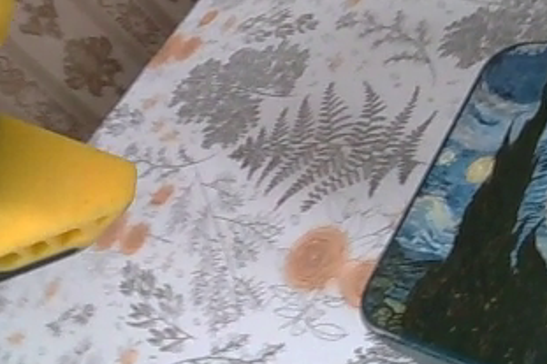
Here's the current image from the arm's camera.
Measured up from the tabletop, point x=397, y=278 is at 8 cm.
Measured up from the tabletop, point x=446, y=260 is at 8 cm.
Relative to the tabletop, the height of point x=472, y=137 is 8 cm.
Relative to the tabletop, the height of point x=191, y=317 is 0 cm.
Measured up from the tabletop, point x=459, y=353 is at 7 cm.
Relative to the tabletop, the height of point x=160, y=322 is 0 cm.
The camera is 26 cm above the tabletop.
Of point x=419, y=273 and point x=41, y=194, point x=41, y=194 is higher.
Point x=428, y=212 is 7 cm above the tabletop.
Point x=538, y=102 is 8 cm above the tabletop.
